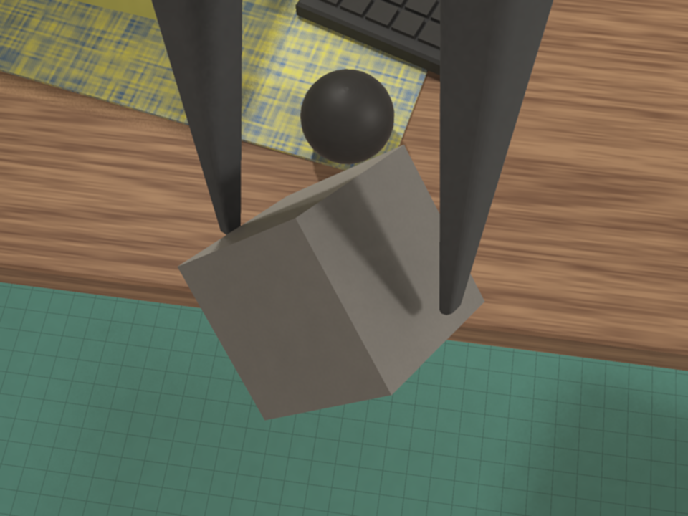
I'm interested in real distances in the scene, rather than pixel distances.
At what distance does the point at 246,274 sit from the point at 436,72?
40.9 centimetres

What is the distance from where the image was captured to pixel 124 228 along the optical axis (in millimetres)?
599

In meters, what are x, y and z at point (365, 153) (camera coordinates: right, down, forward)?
(0.012, -0.062, 0.582)

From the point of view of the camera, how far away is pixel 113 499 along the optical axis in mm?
1286

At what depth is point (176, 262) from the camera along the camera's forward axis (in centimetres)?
58.8

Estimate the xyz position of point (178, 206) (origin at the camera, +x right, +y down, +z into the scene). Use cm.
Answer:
(-10.1, -3.2, 60.5)

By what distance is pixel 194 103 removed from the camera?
0.264m

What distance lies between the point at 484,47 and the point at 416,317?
82 mm

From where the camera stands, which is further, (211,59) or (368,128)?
(368,128)

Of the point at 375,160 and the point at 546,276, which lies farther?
the point at 546,276

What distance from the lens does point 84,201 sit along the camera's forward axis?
60.8cm

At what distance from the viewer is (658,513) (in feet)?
4.132

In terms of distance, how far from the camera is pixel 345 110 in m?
0.565

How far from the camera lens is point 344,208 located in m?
0.250

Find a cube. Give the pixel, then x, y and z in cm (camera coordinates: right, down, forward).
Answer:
(331, 289), at (-0.3, 0.8, 24.1)

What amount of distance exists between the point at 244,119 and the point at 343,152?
86mm

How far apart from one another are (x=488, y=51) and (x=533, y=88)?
0.449 meters

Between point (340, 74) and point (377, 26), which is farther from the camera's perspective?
point (377, 26)
